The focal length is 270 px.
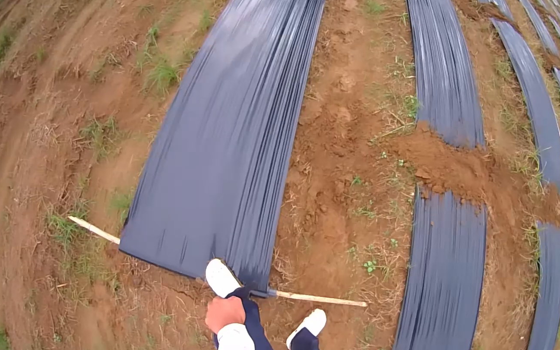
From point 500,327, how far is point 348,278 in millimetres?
1379

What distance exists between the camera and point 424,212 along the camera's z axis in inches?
49.16

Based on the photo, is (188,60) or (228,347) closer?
(228,347)

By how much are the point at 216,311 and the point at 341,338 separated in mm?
950

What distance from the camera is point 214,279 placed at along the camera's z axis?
3.399 ft

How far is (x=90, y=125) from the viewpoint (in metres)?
1.32

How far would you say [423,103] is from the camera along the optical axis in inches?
56.07

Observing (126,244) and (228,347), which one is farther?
(126,244)

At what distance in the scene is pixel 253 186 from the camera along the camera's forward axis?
4.052ft

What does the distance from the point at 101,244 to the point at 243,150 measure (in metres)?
0.98

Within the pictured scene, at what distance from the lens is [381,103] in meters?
1.53

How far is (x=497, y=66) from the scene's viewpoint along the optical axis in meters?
1.75

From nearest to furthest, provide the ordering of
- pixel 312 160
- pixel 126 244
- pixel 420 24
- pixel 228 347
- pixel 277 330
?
pixel 228 347
pixel 126 244
pixel 277 330
pixel 312 160
pixel 420 24

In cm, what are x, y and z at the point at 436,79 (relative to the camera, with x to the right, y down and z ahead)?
(99.7, -64.8, 143.8)

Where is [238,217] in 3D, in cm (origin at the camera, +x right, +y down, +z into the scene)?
(-18.7, 19.1, 118.5)

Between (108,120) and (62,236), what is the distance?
2.446 feet

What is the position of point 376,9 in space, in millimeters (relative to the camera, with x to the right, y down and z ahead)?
(752, -1390, 1782)

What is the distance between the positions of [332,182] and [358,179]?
0.14 metres

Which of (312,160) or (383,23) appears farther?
(383,23)

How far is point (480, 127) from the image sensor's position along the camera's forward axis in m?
1.41

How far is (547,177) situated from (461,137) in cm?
111.1

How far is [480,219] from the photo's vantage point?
1257mm

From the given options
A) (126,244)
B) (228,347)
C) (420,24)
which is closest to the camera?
(228,347)
